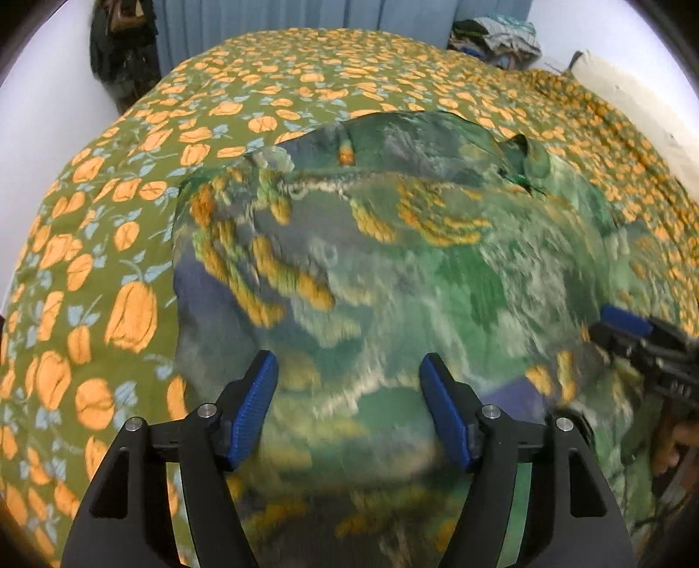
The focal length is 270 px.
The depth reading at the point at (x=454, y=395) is 7.8 centimeters.
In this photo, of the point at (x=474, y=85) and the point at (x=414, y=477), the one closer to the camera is the point at (x=414, y=477).
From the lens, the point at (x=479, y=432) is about 6.4 centimeters away.
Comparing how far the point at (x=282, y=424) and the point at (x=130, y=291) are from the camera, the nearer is the point at (x=282, y=424).
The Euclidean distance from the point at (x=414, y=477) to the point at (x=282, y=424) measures 5.3 centimeters.
